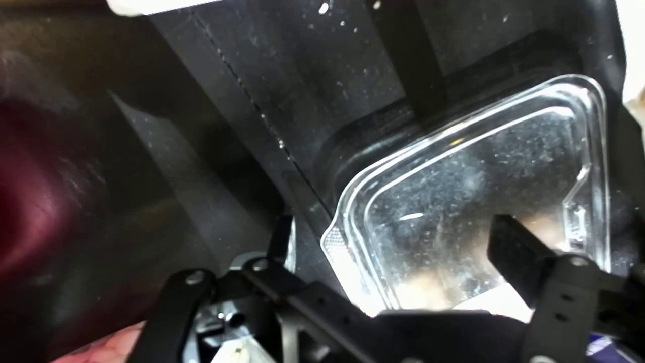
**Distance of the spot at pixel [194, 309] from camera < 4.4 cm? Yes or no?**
No

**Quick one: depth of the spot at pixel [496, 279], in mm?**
204 mm

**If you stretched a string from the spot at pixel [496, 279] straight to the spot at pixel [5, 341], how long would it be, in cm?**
23.5 cm

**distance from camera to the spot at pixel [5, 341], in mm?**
158 mm

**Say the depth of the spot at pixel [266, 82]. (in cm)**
13.2 cm

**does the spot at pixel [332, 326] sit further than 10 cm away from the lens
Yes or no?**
No

